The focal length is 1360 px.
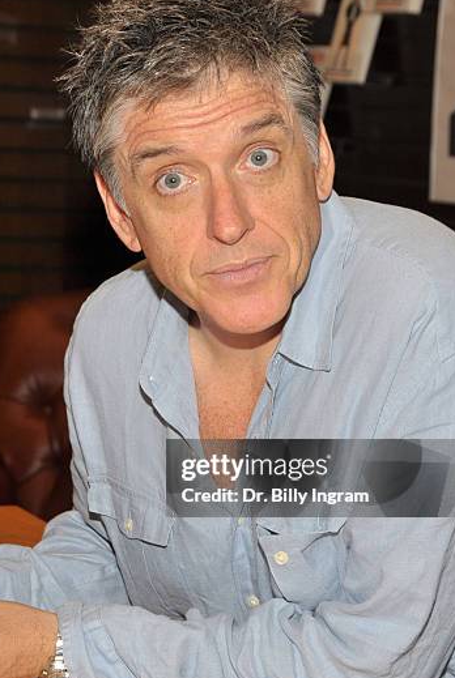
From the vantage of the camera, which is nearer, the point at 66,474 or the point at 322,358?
the point at 322,358

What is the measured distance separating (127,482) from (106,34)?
691 mm

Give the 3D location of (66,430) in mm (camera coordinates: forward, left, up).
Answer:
(3614, 429, -243)

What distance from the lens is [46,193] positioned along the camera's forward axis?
4.63 metres

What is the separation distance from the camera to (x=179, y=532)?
6.49ft

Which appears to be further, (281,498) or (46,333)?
(46,333)

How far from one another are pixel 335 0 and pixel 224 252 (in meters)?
2.20

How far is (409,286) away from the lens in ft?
5.90

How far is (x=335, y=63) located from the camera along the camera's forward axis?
12.0 ft

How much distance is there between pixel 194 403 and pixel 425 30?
1661 millimetres

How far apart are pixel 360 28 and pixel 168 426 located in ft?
5.94

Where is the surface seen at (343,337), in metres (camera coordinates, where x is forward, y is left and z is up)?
(1.86, -0.16, 0.00)

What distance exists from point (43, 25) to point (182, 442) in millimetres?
2799

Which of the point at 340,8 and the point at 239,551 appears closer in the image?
the point at 239,551

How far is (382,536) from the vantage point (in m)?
1.71

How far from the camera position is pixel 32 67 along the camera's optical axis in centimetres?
453

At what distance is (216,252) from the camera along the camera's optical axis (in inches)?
71.7

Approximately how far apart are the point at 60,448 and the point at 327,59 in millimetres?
1279

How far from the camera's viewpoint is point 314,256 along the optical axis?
194 centimetres

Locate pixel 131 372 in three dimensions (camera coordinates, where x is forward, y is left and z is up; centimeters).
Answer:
(214, 15, -5)

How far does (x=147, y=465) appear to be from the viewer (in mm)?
2075
